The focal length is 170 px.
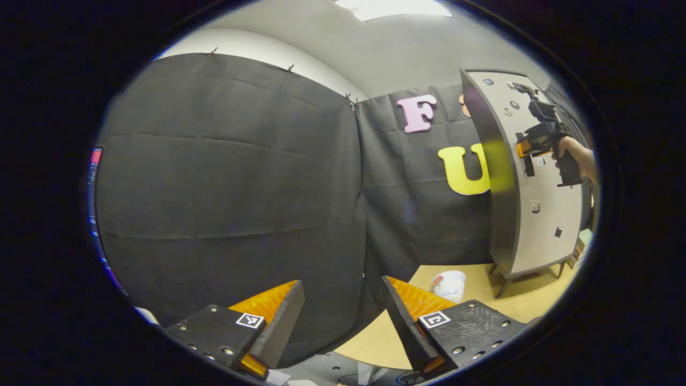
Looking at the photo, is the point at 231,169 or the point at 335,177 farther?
the point at 335,177

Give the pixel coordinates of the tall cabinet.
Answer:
[536,214]

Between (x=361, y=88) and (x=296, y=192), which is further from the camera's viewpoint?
(x=361, y=88)

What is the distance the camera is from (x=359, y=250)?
111.0cm

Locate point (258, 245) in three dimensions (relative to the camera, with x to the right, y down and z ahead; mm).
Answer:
(-347, 230, 622)

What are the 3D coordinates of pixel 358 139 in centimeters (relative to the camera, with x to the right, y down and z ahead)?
(14.1, -54.3, 137.8)

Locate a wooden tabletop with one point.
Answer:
(509, 302)

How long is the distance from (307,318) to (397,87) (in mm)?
3810

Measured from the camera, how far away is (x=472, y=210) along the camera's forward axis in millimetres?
821

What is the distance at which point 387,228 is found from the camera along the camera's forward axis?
116.8 cm

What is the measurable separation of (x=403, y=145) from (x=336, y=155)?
0.497 metres

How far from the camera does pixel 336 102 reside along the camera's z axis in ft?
4.124

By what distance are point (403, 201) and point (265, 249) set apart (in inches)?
35.48

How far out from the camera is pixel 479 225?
2.569 ft

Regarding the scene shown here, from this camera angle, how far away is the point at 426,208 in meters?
1.014

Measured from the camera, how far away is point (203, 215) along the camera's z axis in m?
0.471

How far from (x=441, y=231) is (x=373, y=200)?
536 millimetres

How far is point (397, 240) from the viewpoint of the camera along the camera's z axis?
113.4 cm

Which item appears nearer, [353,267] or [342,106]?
[353,267]
